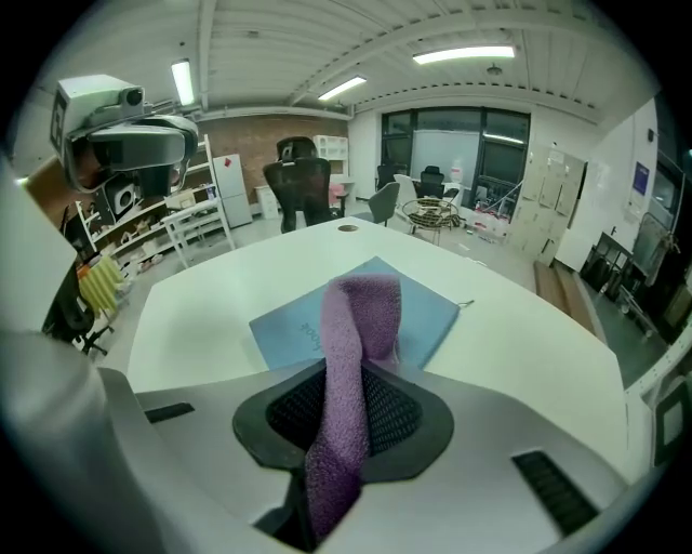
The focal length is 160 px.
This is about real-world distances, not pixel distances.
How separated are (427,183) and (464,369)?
390.9 cm

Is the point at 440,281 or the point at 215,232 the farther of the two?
the point at 215,232

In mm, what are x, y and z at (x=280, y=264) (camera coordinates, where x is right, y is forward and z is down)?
(-121, 288, -28)

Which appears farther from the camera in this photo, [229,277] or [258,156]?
[258,156]

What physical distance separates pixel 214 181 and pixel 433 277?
12.758 ft

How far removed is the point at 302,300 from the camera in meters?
0.190

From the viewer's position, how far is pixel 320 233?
40.5cm

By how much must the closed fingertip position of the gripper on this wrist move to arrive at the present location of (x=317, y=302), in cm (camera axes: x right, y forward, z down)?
(-2.7, 8.1, -2.7)

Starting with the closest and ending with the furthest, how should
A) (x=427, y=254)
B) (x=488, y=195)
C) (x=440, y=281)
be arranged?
1. (x=440, y=281)
2. (x=427, y=254)
3. (x=488, y=195)

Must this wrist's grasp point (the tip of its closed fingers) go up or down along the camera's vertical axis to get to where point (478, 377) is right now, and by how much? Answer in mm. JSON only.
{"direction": "down", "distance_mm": 39}

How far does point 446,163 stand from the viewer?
2.786m

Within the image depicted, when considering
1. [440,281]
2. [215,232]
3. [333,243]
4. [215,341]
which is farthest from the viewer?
[215,232]

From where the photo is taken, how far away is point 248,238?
99.71 inches

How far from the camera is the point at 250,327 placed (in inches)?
6.17

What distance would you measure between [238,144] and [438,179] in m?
4.408

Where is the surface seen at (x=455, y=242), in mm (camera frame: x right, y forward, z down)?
(1716, 2261, -582)

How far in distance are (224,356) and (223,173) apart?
3.867m

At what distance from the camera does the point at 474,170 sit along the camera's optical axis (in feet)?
7.948

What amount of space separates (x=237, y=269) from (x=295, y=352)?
9.00 inches

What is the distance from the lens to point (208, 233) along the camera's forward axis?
3029mm

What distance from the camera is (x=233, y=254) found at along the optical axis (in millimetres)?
327

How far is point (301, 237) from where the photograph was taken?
0.386m

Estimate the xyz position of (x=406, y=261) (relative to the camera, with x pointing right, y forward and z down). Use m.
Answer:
(0.108, 0.286, -0.034)

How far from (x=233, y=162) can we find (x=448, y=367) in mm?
4031

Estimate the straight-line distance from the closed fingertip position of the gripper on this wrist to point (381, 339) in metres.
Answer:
0.033

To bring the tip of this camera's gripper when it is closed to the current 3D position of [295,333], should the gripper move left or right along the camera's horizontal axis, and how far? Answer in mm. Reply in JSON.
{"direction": "left", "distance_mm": 43}
